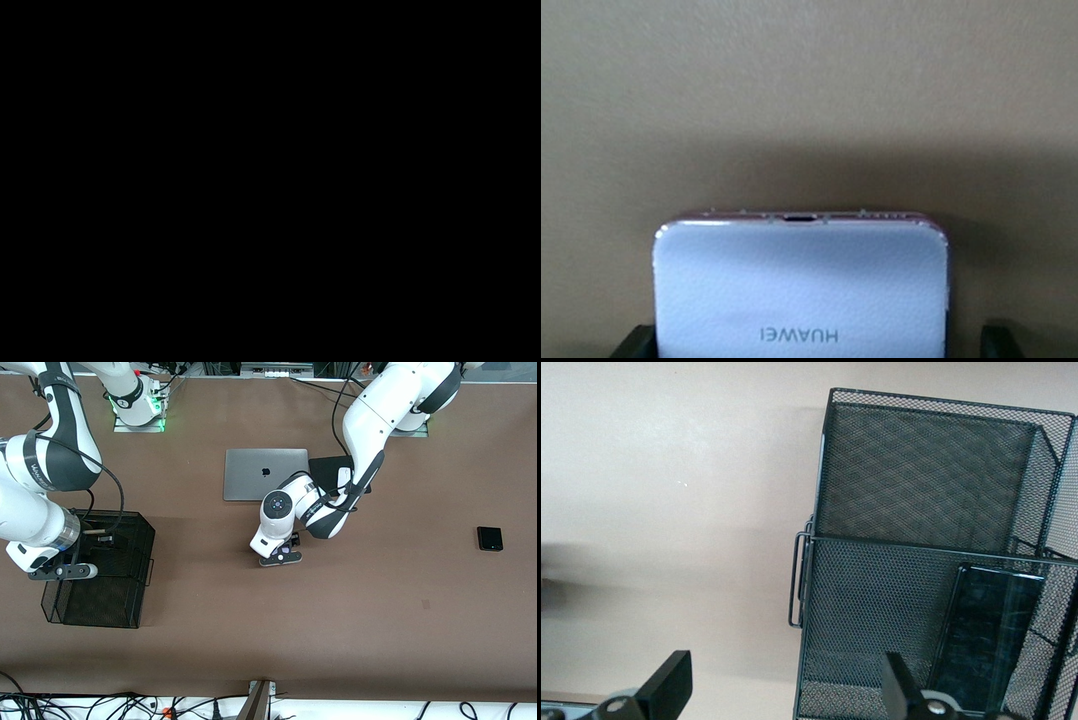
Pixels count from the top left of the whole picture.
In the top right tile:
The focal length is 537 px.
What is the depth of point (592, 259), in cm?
14.9
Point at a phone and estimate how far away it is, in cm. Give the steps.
Pixel: (799, 337)
Opposite edges: (657, 337), (944, 337)
Apparent size = 944 − 657 = 287 px
Real size ≈ 7.3 cm
Depth = focal length × real size / apparent size = 537 × 7.3 / 287 = 13.7 cm
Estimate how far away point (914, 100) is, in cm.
14.3
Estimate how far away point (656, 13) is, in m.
0.14
